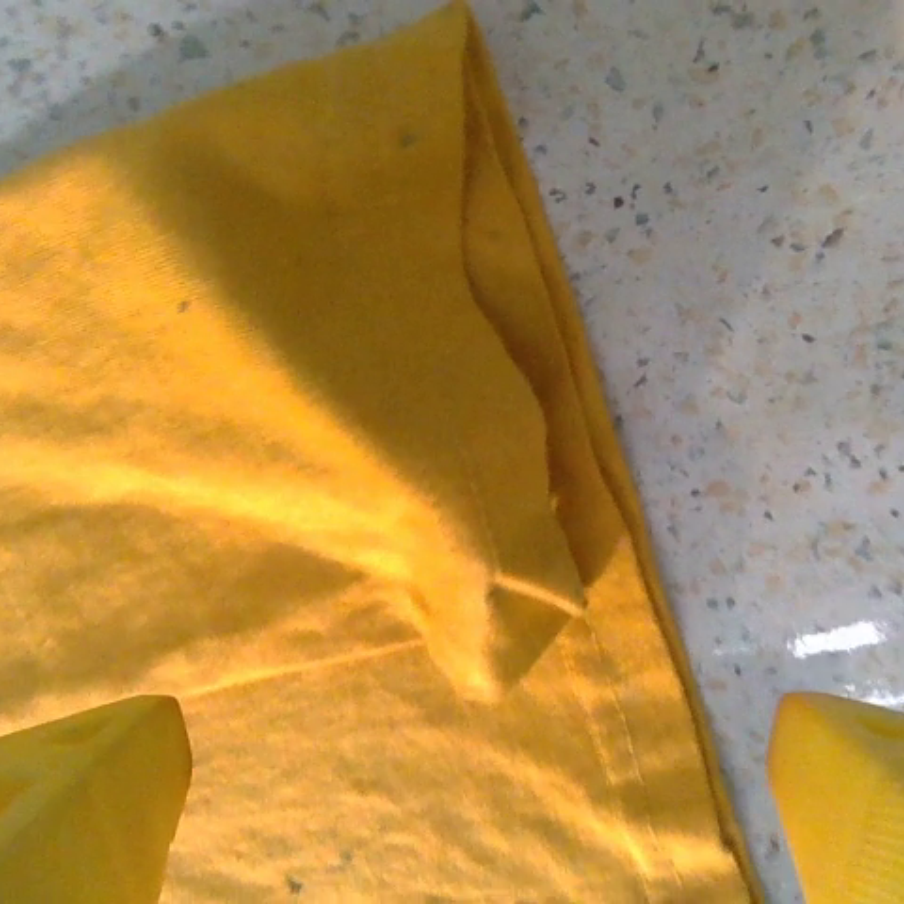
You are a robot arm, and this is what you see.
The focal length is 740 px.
Estimate the vertical offset, in the gripper's own frame, from the end-effector axis to the yellow cloth at [240, 434]. Use a full sentence.
In the gripper's frame, the yellow cloth at [240, 434] sits relative to its pointing line, up or down, at 0.02 m up.
Give the along-axis distance from the fingertip plane to the yellow cloth at [240, 434]. Use a full sentence.
In the gripper's forward direction, the gap from the tips to the yellow cloth at [240, 434] measures 0.05 m.
Relative to my gripper, is the yellow cloth at [240, 434] on the left or the right? Use a full sentence.
To center on the yellow cloth at [240, 434], the arm must translate left.
